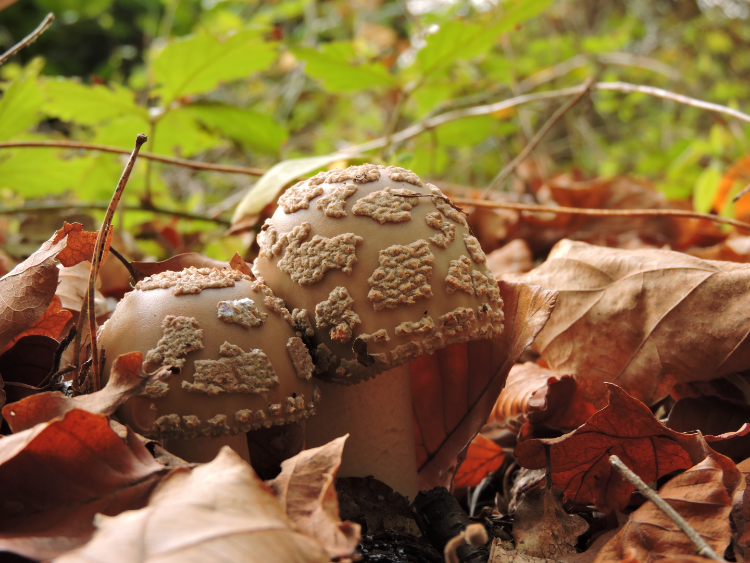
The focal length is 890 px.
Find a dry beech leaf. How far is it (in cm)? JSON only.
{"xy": [463, 392], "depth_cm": 21.2}
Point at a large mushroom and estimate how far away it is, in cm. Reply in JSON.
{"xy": [375, 302], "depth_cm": 18.1}
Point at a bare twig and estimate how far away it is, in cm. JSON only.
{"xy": [99, 254], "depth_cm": 17.2}
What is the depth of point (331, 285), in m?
0.184
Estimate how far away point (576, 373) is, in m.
0.213
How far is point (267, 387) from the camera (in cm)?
17.3
